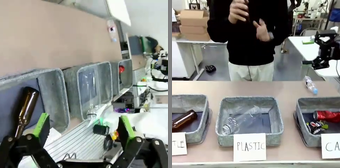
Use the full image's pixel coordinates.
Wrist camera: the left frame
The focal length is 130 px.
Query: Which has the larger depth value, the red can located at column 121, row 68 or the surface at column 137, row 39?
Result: the surface at column 137, row 39
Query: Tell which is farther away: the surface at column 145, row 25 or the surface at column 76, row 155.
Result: the surface at column 145, row 25
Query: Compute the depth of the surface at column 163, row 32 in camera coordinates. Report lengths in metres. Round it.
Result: roughly 2.7 meters
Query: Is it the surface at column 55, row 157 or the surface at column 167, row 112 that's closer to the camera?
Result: the surface at column 55, row 157
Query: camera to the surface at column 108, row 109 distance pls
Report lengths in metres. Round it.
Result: roughly 1.1 meters
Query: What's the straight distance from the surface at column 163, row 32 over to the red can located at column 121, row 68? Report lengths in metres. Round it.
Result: roughly 2.8 meters
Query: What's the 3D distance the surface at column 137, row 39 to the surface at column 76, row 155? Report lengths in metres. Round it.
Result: roughly 1.8 meters
